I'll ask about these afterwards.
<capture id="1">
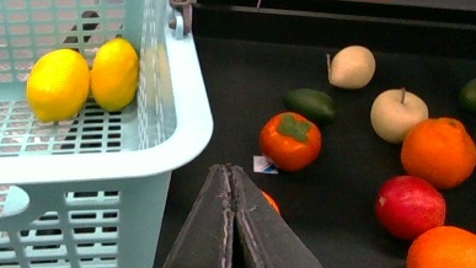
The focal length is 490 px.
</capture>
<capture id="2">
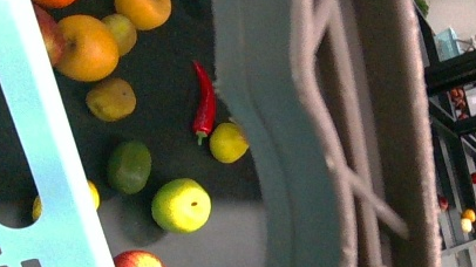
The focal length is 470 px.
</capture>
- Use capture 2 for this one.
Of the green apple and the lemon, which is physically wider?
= green apple
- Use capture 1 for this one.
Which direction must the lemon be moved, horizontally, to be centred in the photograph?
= right
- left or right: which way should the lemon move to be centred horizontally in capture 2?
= right
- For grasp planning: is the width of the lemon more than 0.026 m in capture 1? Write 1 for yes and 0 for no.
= 1
